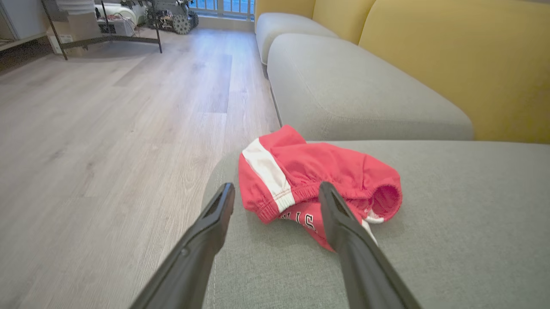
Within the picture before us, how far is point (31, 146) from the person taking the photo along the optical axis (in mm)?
854

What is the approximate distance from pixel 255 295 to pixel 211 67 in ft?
6.115

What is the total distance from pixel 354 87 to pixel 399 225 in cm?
53.7

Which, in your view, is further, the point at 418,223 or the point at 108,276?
the point at 108,276

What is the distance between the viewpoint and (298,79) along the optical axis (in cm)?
80.7

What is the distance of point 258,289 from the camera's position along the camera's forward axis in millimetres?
218

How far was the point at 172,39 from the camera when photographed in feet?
7.656

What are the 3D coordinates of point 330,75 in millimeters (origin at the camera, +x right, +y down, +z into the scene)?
(202, -289, 776)

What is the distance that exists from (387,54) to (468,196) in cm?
102.8

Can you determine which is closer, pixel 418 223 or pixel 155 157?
pixel 418 223

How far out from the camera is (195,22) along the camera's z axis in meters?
2.863

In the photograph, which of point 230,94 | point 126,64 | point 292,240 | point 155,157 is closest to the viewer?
point 292,240

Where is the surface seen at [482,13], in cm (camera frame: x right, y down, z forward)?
(68.5, -46.6, 67.0)

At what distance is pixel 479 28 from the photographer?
669 mm

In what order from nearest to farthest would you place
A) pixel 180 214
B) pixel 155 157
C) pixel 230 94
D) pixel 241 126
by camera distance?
pixel 180 214, pixel 155 157, pixel 241 126, pixel 230 94

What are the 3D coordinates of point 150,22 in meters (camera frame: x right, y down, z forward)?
(-1.560, -1.675, 2.647)

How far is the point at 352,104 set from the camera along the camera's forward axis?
0.614 metres

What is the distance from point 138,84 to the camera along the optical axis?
1399 millimetres

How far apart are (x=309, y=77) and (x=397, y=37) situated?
643 mm

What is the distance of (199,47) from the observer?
86.68 inches

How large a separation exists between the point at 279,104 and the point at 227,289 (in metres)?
0.882

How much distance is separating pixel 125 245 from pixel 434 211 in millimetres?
728
